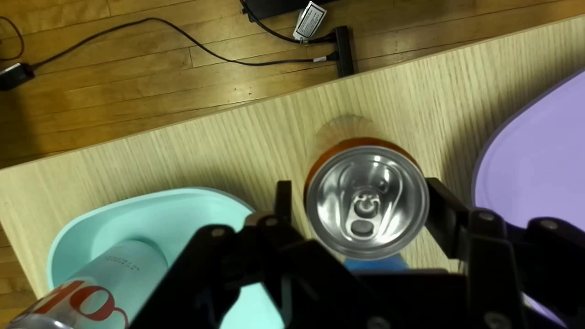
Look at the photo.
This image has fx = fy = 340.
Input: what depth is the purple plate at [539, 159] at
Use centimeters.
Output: Roughly 23.7cm from the viewpoint.
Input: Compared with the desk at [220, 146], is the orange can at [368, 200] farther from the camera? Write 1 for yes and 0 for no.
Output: 0
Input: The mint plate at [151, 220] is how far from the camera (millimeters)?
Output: Its depth is about 272mm.
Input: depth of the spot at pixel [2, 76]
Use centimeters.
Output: It's about 99.6cm away.
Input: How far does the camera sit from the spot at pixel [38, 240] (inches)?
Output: The spot at pixel [38, 240] sits about 11.3in away.
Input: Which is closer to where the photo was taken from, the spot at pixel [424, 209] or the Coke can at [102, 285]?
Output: Closer: the spot at pixel [424, 209]
